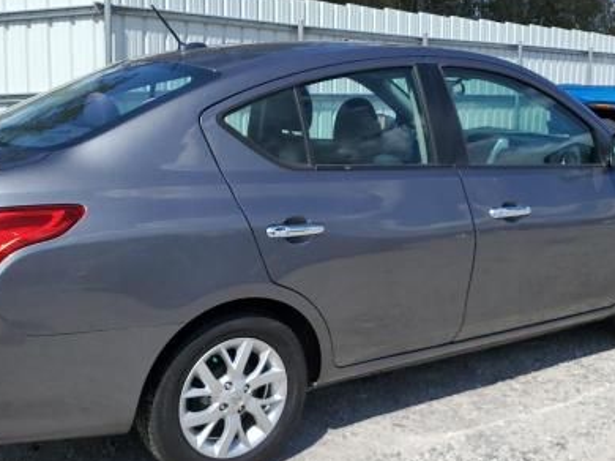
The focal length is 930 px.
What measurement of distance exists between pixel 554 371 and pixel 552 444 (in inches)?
38.4

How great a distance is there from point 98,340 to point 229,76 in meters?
1.16

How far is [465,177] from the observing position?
164 inches

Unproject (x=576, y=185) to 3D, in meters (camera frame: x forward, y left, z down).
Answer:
(4.63, -1.33, -0.22)

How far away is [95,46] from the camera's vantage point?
33.9ft

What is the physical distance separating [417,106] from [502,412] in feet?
4.87

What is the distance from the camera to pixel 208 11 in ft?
36.8

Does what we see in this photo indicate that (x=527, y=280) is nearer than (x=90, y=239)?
No

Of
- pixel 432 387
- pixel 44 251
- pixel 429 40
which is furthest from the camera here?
pixel 429 40

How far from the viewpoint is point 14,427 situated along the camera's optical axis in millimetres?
3081

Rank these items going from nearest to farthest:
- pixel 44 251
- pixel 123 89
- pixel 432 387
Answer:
pixel 44 251
pixel 123 89
pixel 432 387

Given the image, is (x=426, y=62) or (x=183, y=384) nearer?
(x=183, y=384)

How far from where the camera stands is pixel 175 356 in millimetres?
3324

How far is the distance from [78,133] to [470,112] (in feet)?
6.33

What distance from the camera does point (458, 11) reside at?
138 feet

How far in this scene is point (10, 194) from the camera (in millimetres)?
3003

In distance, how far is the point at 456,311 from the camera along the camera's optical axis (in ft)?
13.6

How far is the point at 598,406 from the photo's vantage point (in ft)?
14.7

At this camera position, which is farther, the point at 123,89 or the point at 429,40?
the point at 429,40

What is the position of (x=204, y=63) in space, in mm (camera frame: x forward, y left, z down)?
(3827, 426, -684)

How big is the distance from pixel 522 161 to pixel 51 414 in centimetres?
254

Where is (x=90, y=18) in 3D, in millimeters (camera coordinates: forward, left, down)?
(10382, 2428, -2373)

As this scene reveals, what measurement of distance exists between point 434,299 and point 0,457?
1.95 meters
